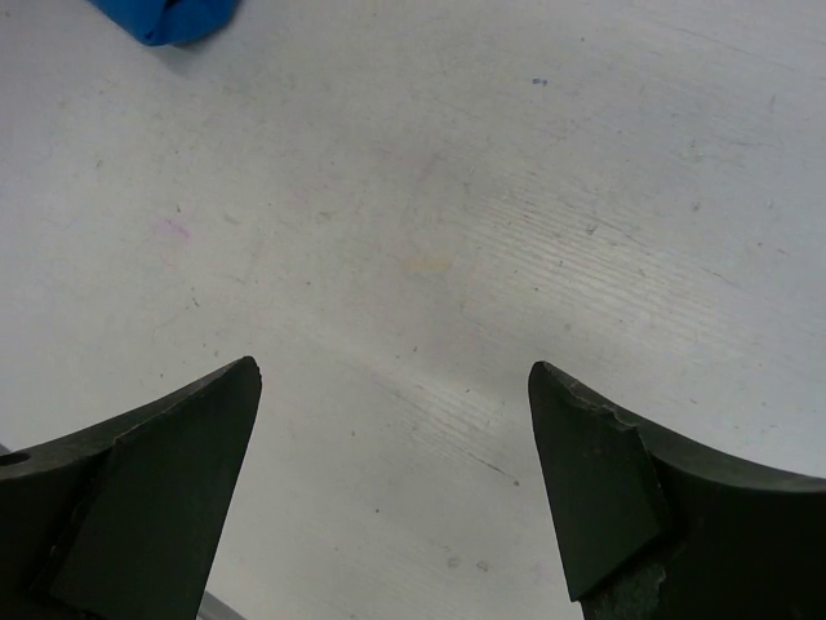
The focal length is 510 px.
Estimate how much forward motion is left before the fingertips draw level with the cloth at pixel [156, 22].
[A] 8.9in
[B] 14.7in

A

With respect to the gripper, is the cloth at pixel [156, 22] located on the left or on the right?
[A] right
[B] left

B

